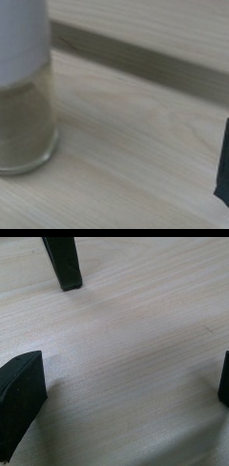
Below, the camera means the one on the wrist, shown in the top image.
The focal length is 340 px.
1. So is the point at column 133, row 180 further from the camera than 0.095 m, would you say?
Yes
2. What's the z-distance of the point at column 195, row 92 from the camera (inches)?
10.9 in
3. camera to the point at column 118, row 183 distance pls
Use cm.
21.5 cm
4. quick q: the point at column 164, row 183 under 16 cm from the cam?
No
